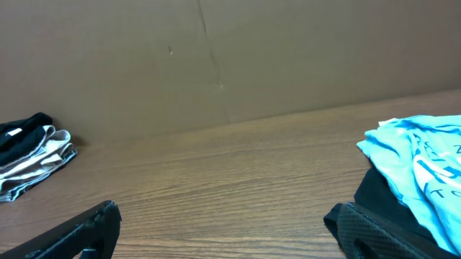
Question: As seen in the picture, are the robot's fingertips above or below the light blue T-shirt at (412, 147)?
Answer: The robot's fingertips appear below the light blue T-shirt at (412, 147) in the picture.

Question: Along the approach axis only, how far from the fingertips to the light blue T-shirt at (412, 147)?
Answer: Looks like 22.0 cm.

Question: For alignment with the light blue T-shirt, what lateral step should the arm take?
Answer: Roughly 26.1 cm right.

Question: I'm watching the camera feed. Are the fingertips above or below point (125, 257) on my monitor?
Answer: The fingertips appear above point (125, 257) in the picture.

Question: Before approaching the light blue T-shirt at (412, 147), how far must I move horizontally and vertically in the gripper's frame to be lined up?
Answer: The gripper should go 26.1 cm right and 9.0 cm down.

